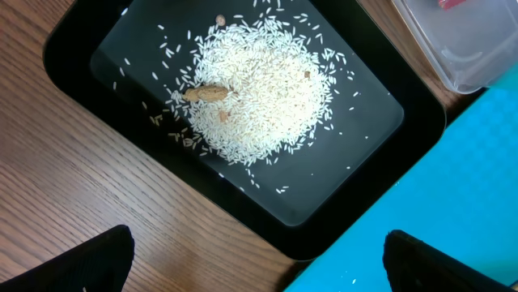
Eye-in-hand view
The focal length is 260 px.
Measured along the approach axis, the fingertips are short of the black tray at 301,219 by 143 mm.
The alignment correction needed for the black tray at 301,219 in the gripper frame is 44 mm to the right and 117 mm down.
